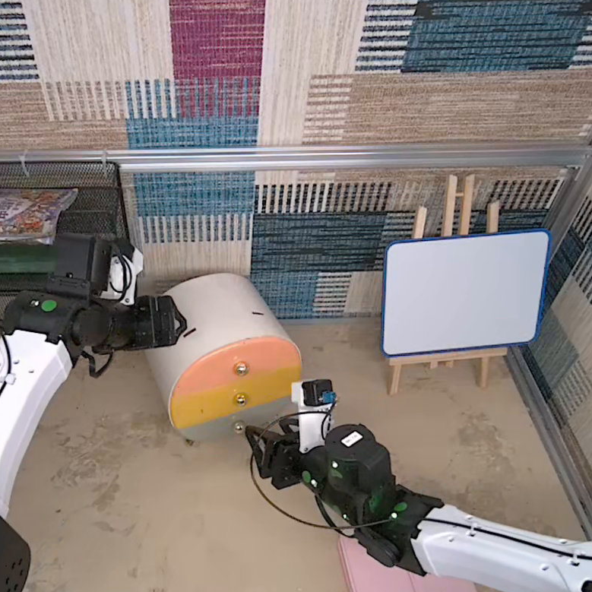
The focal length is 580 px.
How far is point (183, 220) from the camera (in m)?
1.08
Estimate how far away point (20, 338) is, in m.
0.57
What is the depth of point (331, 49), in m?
0.84
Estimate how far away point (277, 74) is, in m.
0.87
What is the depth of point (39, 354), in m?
0.56
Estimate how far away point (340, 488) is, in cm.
66.1
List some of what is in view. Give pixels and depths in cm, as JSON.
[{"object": "blue framed whiteboard", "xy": [441, 293], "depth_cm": 103.0}, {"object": "wooden easel", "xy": [397, 364], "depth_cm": 107.8}]
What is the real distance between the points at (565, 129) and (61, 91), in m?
0.81
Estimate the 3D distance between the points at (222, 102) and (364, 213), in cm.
34.2
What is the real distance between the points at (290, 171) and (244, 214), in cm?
11.6
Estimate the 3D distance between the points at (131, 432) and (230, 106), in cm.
57.9
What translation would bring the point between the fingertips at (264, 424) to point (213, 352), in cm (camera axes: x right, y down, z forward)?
-7.3, -10.6, 1.7
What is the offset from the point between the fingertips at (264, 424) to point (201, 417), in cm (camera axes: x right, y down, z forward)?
-9.3, -0.3, 10.3
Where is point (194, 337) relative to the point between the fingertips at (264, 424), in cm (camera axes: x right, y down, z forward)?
-10.2, -13.0, 4.8
